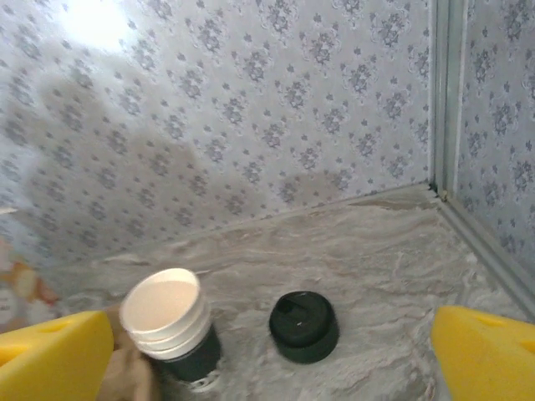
Input: Going by the picture from the wrist, should the gripper shift up or shift down to point at the black lid?
Output: down
Input: Relative to my fingertips, how far to the side is the black lid? Answer in meters.
Output: 0.044 to the right
Input: What depth does the camera see the black lid at? Answer in meters. Digits only.
Output: 0.409
